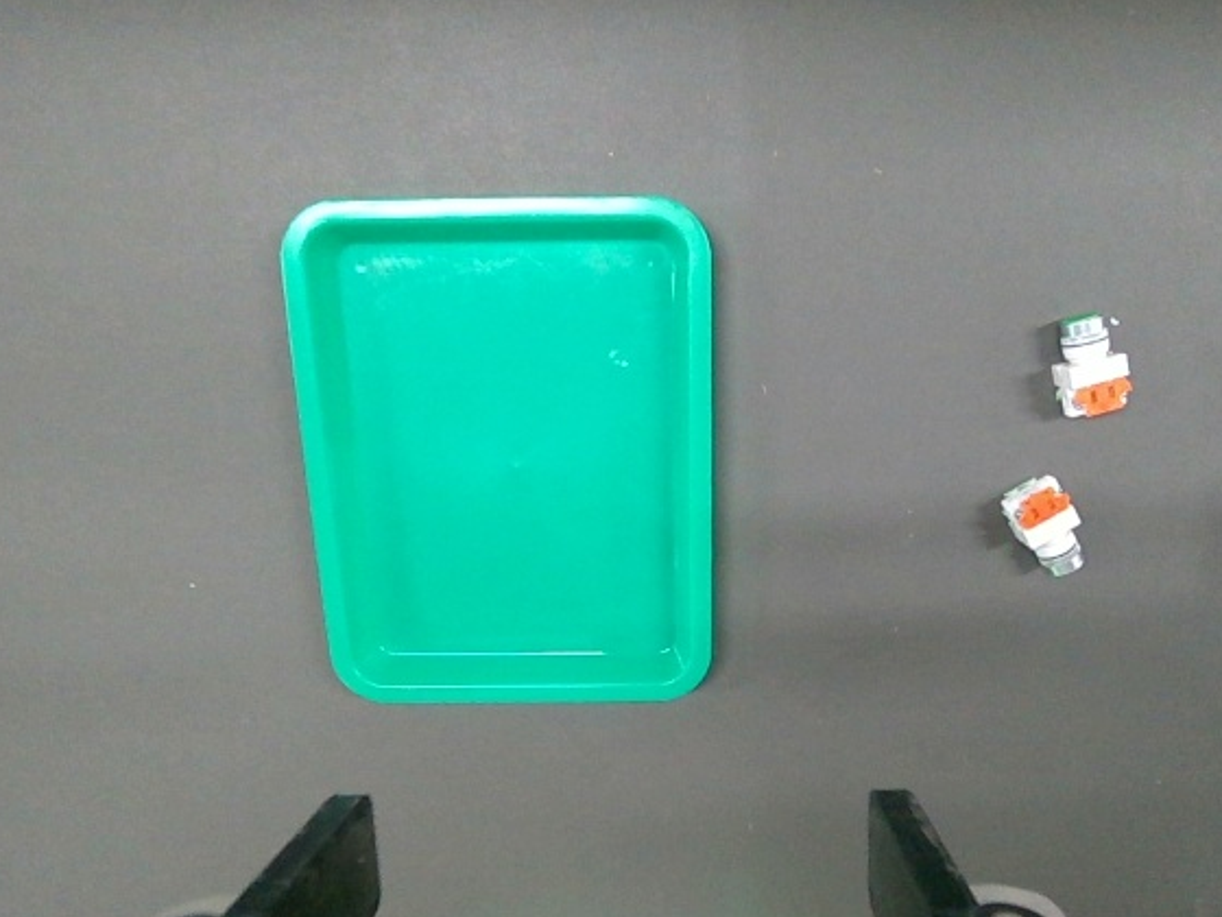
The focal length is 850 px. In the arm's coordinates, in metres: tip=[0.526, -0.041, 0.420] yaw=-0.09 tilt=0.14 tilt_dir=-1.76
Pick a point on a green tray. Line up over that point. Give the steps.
Green tray: at (511, 453)
Spot straight below the gripper: (672, 479)
Gap right in the picture ~ -0.108 m
Gap up in the picture ~ 0.020 m
Picture right, in the arm's axes = (cos(yaw), sin(yaw)) = (cos(-0.09), sin(-0.09)) = (0.996, -0.090)
Picture up, in the arm's axes = (-sin(yaw), cos(yaw)) = (0.090, 0.996)
Move = gap right * picture right + gap up * picture up = -0.108 * (0.996, -0.090) + 0.020 * (0.090, 0.996) = (-0.106, 0.030) m
New position = tip + move = (0.526, -0.041) + (-0.106, 0.030) = (0.420, -0.011) m
Distance to move = sqrt((-0.106)**2 + 0.030**2) = 0.110 m
Already lined up (within 0.02 m)? 0.110 >= 0.02, so no
